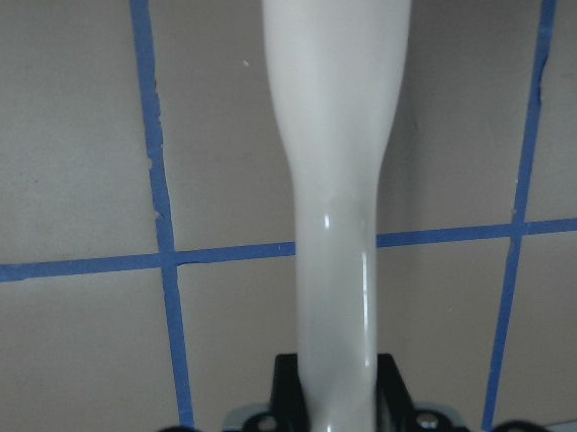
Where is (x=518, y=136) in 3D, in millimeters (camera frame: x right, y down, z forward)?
(154, -53, 310)

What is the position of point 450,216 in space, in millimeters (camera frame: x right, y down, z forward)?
(112, 0, 321)

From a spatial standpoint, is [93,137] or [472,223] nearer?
[93,137]

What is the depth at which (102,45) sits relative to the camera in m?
0.26

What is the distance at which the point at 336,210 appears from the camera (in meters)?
0.13

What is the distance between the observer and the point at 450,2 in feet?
0.90

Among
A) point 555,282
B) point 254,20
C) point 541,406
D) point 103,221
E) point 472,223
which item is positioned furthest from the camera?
point 541,406

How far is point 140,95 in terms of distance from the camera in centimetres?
26.6

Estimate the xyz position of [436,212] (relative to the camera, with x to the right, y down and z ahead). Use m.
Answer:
(0.101, -0.002, 0.319)

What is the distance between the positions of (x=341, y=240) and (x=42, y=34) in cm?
21.2

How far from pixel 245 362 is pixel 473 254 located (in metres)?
0.18

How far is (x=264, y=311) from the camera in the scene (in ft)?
1.06

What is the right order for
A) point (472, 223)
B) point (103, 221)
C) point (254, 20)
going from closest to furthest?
point (254, 20)
point (103, 221)
point (472, 223)

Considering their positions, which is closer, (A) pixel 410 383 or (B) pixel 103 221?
(B) pixel 103 221

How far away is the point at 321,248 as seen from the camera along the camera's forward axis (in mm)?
133

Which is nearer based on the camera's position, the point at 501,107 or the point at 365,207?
the point at 365,207

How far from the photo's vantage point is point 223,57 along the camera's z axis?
0.873 ft

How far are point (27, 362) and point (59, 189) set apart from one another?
0.395 ft

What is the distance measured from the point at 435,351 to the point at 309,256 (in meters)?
0.26

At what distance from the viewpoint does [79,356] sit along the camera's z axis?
31.4 cm

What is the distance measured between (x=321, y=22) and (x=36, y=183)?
0.22 m

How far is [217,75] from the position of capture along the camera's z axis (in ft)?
0.88

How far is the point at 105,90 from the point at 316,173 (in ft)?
0.59
